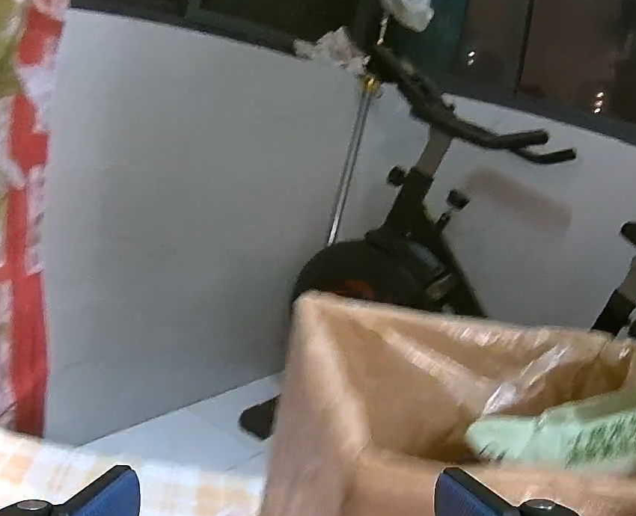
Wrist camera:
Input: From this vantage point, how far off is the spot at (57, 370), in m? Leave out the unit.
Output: 1.09
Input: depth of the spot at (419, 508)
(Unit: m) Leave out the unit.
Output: 0.19
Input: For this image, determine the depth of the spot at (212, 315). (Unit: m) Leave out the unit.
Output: 1.47
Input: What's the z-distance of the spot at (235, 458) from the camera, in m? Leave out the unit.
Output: 1.35
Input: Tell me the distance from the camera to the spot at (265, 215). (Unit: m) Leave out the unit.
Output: 1.54
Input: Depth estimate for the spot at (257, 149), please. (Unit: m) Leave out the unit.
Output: 1.45
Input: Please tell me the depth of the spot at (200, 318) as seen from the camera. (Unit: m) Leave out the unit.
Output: 1.43
